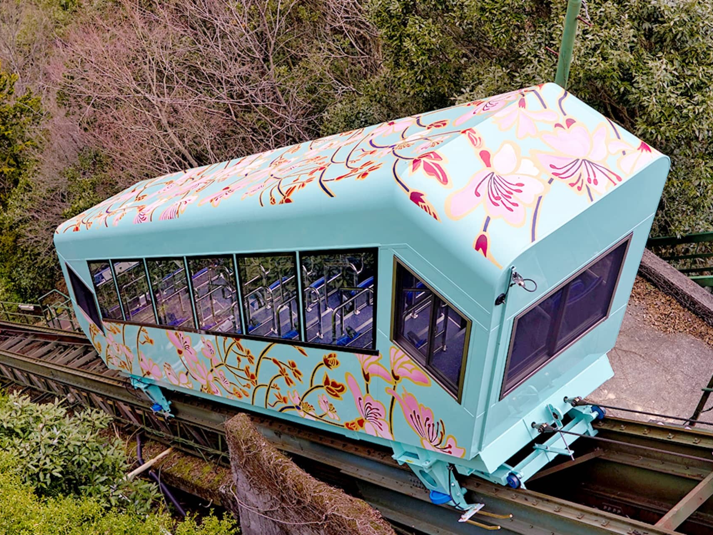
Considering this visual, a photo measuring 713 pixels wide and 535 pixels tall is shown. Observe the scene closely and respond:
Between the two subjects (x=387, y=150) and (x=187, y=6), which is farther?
(x=187, y=6)

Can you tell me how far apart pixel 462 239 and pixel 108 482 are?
210 inches

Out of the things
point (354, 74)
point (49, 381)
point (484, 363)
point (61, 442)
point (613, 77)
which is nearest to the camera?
point (484, 363)

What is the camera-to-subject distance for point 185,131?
16.4 meters

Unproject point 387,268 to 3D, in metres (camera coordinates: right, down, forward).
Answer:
(0.26, 0.01, 4.84)

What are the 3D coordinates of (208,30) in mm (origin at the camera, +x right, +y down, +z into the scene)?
(-4283, -6843, 16950)

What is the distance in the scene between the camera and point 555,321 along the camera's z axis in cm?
502

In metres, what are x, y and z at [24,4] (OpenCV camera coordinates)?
(-18.13, -14.35, 31.97)

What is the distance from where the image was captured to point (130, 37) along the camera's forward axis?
17.5m

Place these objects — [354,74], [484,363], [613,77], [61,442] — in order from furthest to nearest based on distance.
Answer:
[354,74] → [613,77] → [61,442] → [484,363]

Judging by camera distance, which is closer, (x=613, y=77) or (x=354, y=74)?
(x=613, y=77)

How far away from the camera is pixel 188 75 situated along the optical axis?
16648 millimetres

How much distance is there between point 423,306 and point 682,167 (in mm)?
6774

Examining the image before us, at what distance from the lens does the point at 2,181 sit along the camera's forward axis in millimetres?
21286

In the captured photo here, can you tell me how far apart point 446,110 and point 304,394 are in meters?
3.27

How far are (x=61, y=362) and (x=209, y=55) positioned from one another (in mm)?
9241

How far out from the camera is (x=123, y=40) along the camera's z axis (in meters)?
17.5

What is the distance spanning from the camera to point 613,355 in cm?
805

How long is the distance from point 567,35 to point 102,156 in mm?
16436

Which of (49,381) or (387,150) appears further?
(49,381)

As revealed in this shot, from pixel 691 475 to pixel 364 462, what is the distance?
3160 millimetres

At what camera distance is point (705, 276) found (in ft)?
31.4

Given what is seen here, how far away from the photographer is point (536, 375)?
506 centimetres
